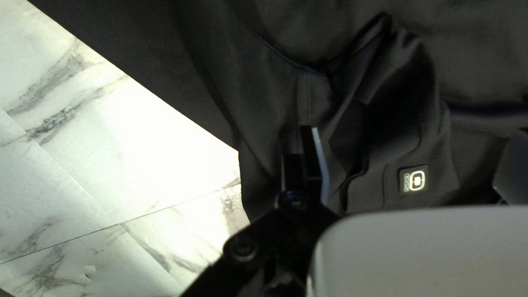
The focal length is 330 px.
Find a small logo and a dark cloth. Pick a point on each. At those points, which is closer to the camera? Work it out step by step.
Small logo: at (411, 176), depth ≈ 24.3 cm
Dark cloth: at (399, 57), depth ≈ 18.9 cm
Depths: 18.9 < 24.3
Closer to the camera: dark cloth
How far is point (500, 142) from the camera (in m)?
0.243
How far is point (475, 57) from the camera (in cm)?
20.3
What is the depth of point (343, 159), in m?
0.223
